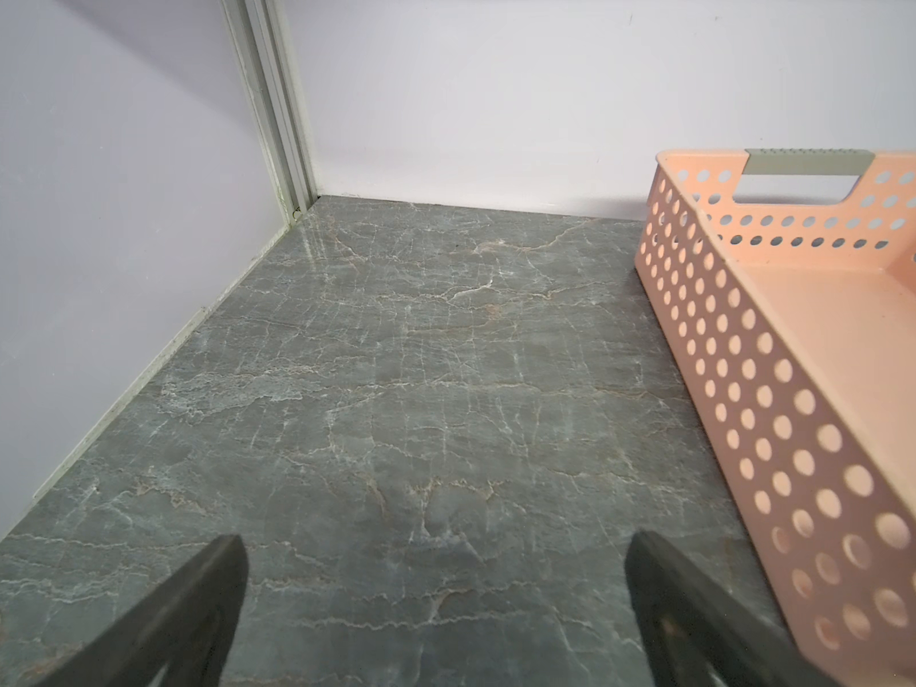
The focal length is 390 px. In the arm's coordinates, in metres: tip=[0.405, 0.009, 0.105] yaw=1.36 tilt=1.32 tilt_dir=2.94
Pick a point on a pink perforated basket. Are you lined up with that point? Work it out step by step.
Pink perforated basket: pixel (812, 304)
Where the gripper would land if it went straight down: (432, 658)
Gap right in the picture ≈ 0.277 m
Gap up in the picture ≈ 0.185 m
Picture right, in the arm's axes = (cos(yaw), sin(yaw)) = (cos(1.36), sin(1.36)) = (0.209, 0.978)
Picture up, in the arm's axes = (-sin(yaw), cos(yaw)) = (-0.978, 0.209)
Move = gap right · picture right + gap up · picture up = 0.277 · (0.209, 0.978) + 0.185 · (-0.978, 0.209) = (-0.123, 0.310) m
Goal = tip + move = (0.405, 0.009) + (-0.123, 0.310) = (0.282, 0.319) m
Distance to move = √((-0.123)² + 0.310²) = 0.334 m
Lined up (within 0.02 m)? 0.334 ≥ 0.02, so no
